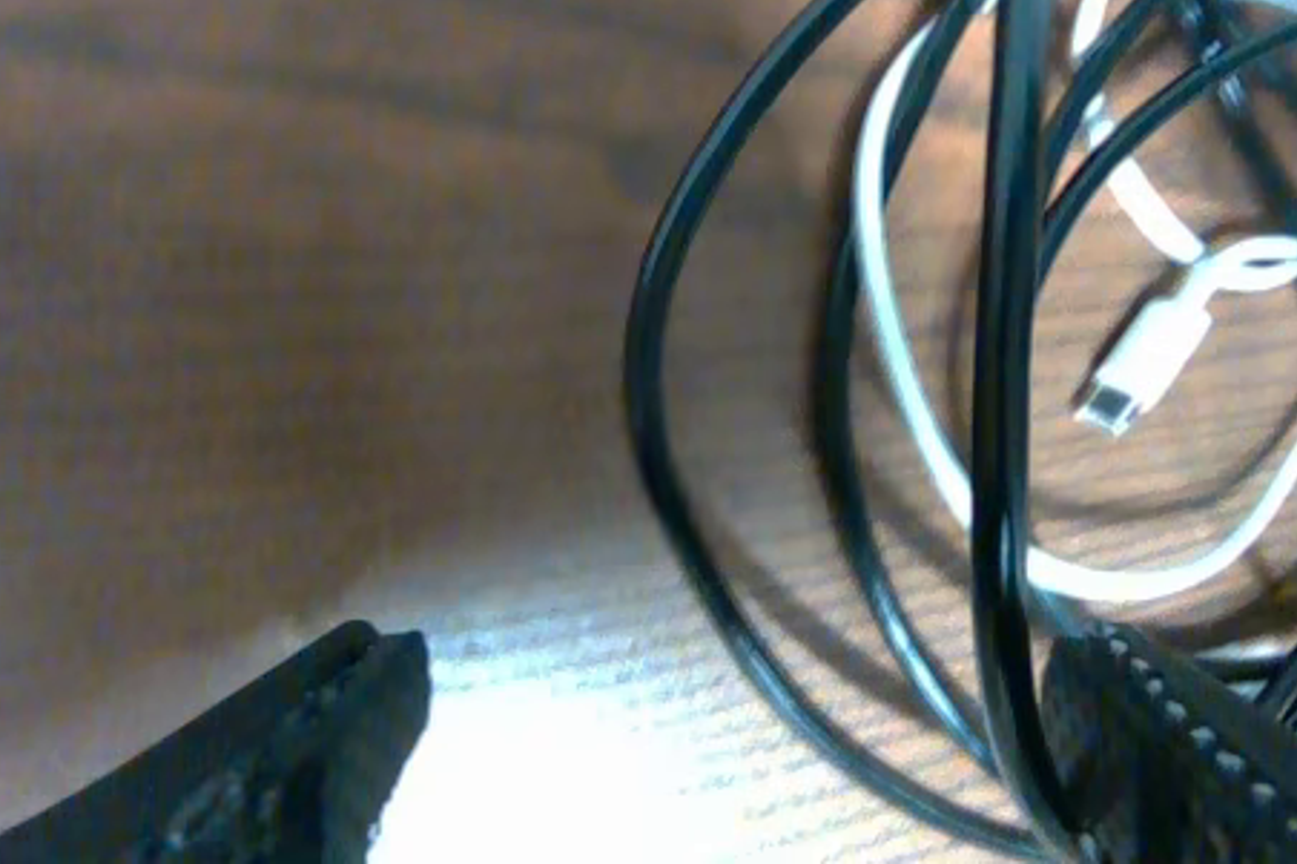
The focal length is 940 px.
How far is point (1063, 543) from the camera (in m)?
0.152
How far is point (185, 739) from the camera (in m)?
0.068
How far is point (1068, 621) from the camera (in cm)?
15.1
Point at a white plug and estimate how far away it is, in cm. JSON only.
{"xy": [1152, 351], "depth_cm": 15.3}
